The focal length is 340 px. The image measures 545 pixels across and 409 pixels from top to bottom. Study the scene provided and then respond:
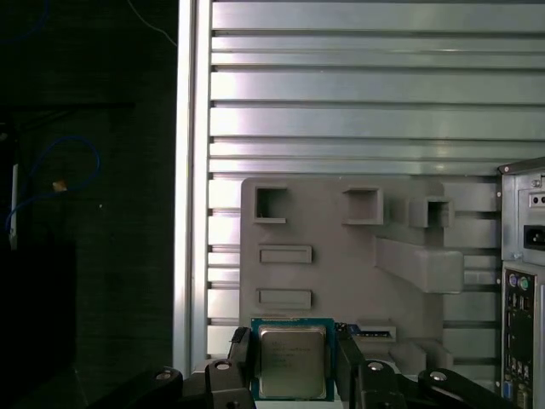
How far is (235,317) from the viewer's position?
1.208 feet

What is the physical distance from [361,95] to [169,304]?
1072 millimetres

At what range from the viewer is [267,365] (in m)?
0.141

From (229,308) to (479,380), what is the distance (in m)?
0.284

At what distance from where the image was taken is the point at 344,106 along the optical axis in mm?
370

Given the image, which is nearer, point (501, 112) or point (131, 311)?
point (501, 112)

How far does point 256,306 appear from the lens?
0.356 metres

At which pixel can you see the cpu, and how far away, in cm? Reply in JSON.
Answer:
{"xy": [292, 358], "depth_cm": 14.1}

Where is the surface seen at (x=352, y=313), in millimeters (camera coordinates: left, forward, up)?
(-85, 358, -111)

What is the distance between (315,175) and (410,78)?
0.491 feet

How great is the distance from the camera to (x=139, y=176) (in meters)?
1.222

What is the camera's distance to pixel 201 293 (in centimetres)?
36.9

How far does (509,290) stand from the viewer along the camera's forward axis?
0.343m

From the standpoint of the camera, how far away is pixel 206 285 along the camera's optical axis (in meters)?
0.369

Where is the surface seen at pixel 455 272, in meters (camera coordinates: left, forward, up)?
(-0.120, 0.221, -0.042)

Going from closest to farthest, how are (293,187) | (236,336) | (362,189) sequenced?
(236,336), (362,189), (293,187)

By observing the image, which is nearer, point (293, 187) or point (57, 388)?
point (293, 187)

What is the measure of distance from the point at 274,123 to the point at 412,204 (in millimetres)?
169
